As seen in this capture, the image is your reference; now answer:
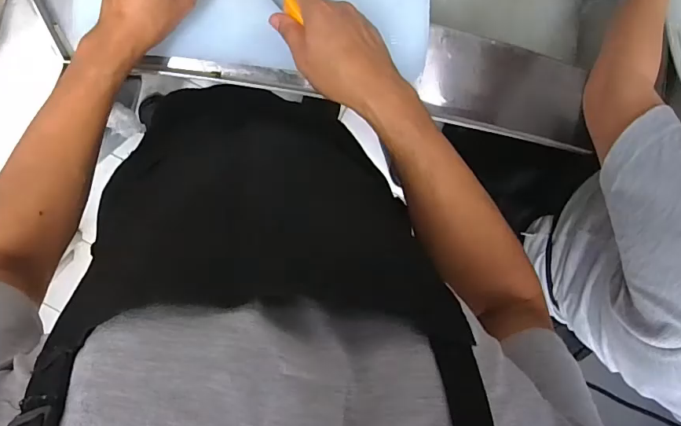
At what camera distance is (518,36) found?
2.730 ft

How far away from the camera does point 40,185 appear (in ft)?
1.069

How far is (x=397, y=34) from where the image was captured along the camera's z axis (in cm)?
49.3

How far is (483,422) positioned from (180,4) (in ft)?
1.313

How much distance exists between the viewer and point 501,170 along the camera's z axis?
66.7cm

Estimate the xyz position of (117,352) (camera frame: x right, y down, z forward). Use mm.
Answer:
(-86, 58, 174)

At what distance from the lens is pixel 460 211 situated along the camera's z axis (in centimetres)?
38.9

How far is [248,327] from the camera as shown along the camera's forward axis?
0.197 meters

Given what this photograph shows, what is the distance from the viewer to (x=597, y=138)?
1.397 feet

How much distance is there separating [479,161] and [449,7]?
333 millimetres

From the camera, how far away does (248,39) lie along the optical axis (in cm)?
47.2

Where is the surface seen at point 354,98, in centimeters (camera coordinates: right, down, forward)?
(1.4, -9.0, 38.5)

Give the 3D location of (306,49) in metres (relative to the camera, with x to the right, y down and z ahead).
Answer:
(-0.024, -0.139, 0.401)

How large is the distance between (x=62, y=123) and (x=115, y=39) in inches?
3.57

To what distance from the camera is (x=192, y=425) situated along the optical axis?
155 mm
